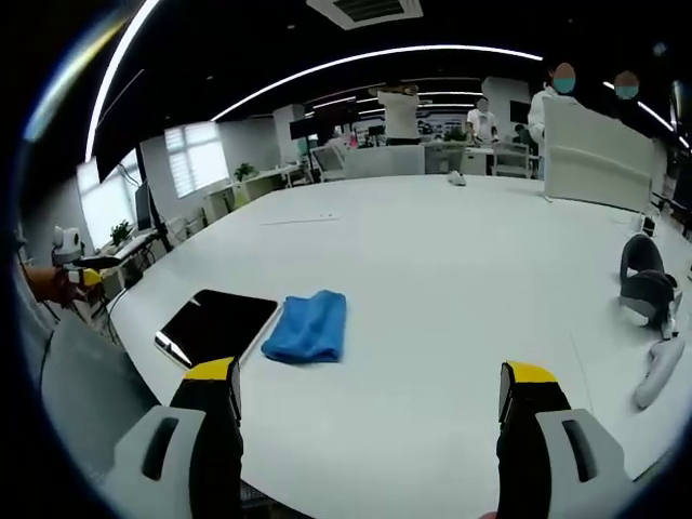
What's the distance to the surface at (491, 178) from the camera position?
88.4 centimeters

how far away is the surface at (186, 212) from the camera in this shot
387.8 centimeters

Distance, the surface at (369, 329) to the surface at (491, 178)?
98.1 centimeters

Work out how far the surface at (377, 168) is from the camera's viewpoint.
118.7 centimeters

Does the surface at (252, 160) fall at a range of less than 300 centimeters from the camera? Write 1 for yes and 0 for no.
0

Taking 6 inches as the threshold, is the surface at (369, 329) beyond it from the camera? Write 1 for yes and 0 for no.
1

